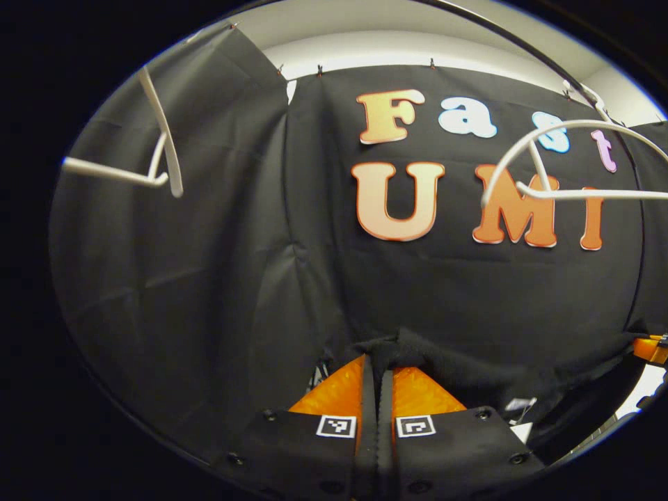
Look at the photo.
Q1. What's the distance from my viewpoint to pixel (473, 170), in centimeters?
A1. The distance from the camera to pixel (473, 170) is 60.6 centimeters.

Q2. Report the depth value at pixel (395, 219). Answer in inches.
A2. The range from the camera to pixel (395, 219) is 28.6 inches.

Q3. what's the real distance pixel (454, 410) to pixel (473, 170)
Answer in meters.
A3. In the real scene, pixel (454, 410) and pixel (473, 170) are separated by 0.792 meters, point to point.

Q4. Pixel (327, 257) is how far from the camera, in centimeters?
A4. From where the picture was taken, pixel (327, 257) is about 88.9 centimeters away.

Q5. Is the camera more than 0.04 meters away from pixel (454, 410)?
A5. yes

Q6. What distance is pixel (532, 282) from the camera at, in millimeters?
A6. Pixel (532, 282) appears at a camera distance of 551 millimeters.

